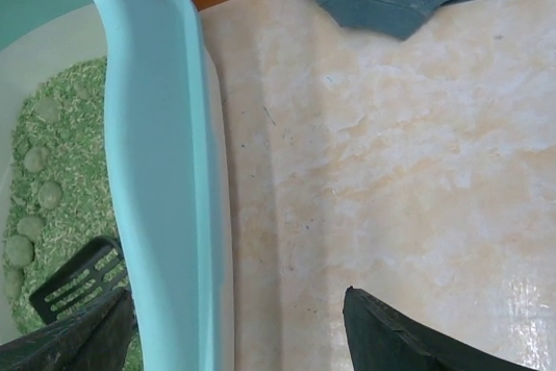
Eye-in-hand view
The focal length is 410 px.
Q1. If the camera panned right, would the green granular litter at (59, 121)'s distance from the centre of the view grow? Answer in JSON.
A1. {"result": "yes"}

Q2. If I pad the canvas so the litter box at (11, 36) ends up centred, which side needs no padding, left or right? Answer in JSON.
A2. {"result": "right"}

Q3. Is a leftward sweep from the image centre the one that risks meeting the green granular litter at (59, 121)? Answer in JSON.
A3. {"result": "yes"}

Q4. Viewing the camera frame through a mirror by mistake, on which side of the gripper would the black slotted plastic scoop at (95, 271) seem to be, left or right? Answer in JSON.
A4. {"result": "right"}

